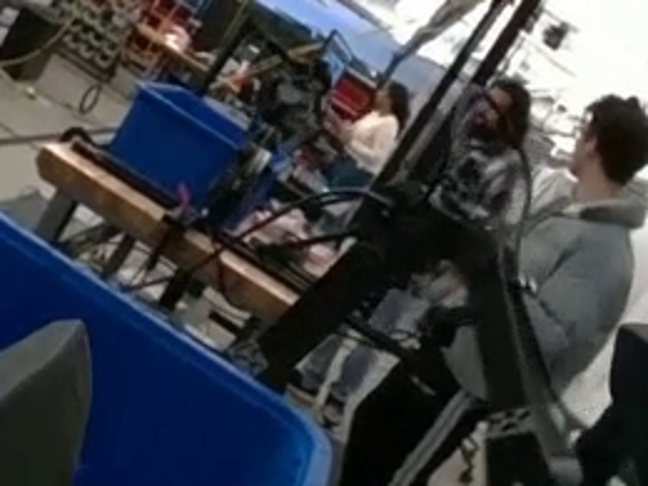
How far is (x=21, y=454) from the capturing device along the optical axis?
0.083 metres

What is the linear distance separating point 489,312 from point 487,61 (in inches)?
56.01

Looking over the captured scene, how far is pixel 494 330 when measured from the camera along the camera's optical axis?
0.736 metres

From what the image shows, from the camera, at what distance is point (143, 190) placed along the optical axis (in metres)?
2.219

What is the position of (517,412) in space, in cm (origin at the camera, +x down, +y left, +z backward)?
(14.1, -16.1, -68.4)

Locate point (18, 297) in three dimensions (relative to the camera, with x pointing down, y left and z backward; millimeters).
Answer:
(48, 268, -700)

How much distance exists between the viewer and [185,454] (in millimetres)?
703

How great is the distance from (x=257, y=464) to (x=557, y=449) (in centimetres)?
24.9

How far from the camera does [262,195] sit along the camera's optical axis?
7.756ft

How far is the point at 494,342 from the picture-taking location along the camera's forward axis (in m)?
0.730

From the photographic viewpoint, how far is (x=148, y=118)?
2.307m

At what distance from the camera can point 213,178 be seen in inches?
89.02

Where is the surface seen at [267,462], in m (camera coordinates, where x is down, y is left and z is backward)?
(0.185, 0.048, -0.685)

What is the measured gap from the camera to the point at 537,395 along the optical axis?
0.693 m
